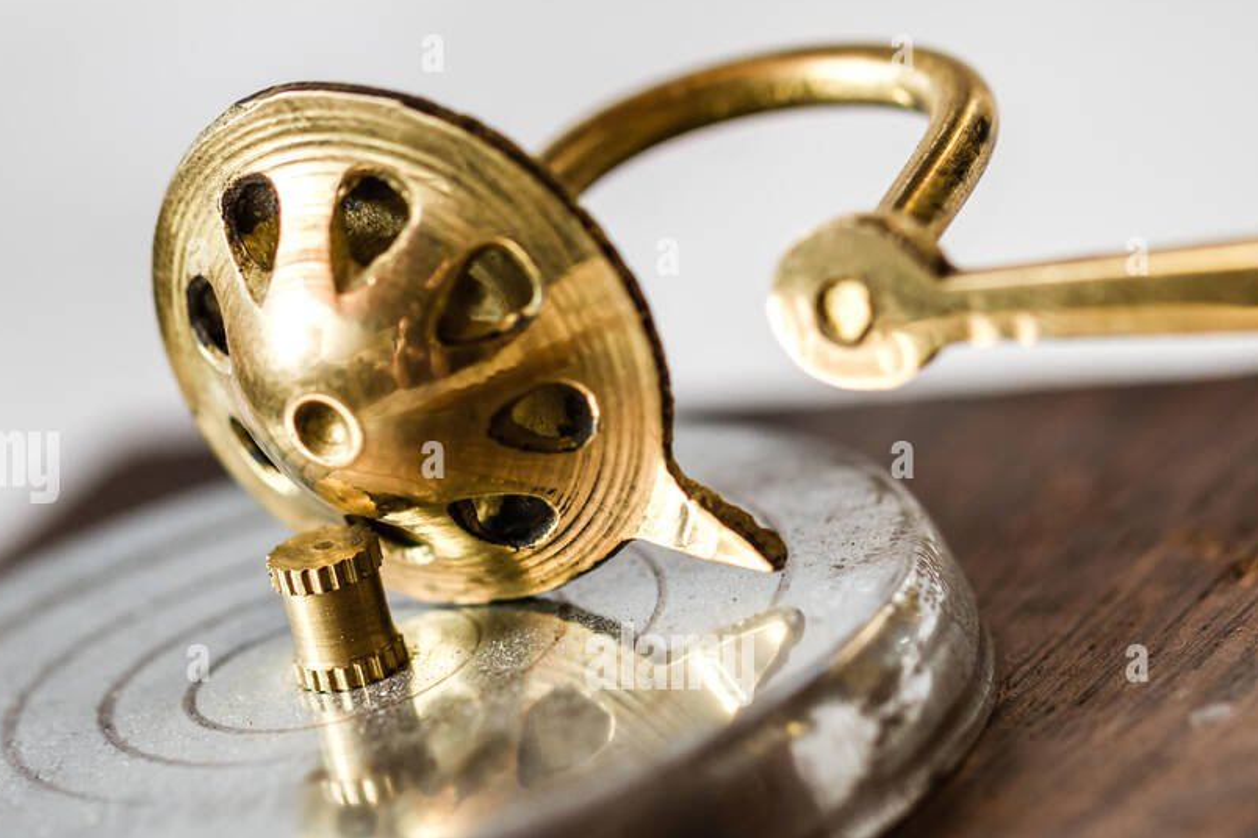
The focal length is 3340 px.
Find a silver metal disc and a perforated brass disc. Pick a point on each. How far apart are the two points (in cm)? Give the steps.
Silver metal disc: pixel (359, 824), depth ≈ 10.4 cm
Perforated brass disc: pixel (413, 341), depth ≈ 10.9 cm
Offset in the image plane ≈ 1.6 cm
Depth offset = 10.9 − 10.4 = 0.5 cm
Total distance = √(offset in the image plane² + depth offset²) = √(1.6² + 0.5²) = 1.7 cm
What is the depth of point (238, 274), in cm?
11.2
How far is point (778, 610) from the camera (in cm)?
11.1
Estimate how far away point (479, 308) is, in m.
0.110
